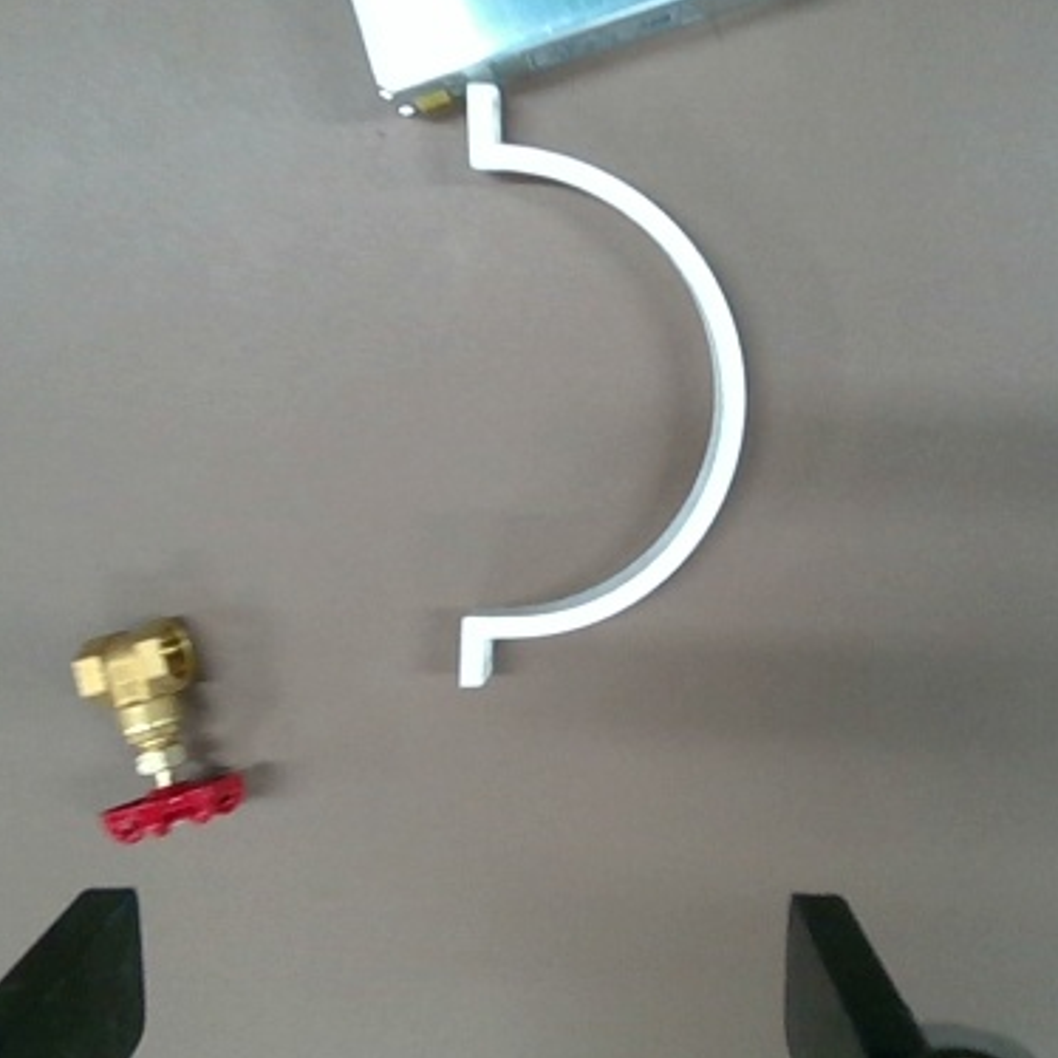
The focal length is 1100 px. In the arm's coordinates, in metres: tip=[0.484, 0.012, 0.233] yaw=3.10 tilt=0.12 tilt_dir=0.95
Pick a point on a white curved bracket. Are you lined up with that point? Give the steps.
White curved bracket: at (519, 623)
Where the gripper would land: (544, 594)
Gap right in the picture ≈ -0.008 m
Gap up in the picture ≈ -0.006 m
Picture right, in the arm's axes = (cos(yaw), sin(yaw)) = (cos(3.10), sin(3.10)) = (-0.999, 0.042)
Picture up, in the arm's axes = (-sin(yaw), cos(yaw)) = (-0.042, -0.999)
Move = gap right × picture right + gap up × picture up = -0.008 × (-0.999, 0.042) + (-0.006) × (-0.042, -0.999) = (0.008, 0.006) m
New position = tip + move = (0.484, 0.012) + (0.008, 0.006) = (0.492, 0.018) m
Length of the move = √(0.008² + 0.006²) = 0.010 m
Lined up (within 0.02 m)? 0.010 < 0.02, so yes
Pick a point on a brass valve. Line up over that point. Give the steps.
Brass valve: at (137, 669)
Where the gripper would land: (544, 594)
Gap right in the picture ≈ -0.145 m
Gap up in the picture ≈ -0.023 m
Picture right, in the arm's axes = (cos(yaw), sin(yaw)) = (cos(3.10), sin(3.10)) = (-0.999, 0.042)
Picture up, in the arm's axes = (-sin(yaw), cos(yaw)) = (-0.042, -0.999)
Move = gap right × picture right + gap up × picture up = -0.145 × (-0.999, 0.042) + (-0.023) × (-0.042, -0.999) = (0.146, 0.017) m
New position = tip + move = (0.484, 0.012) + (0.146, 0.017) = (0.630, 0.029) m
Length of the move = √(0.146² + 0.017²) = 0.147 m
Already lined up (within 0.02 m)? 0.147 ≥ 0.02, so no
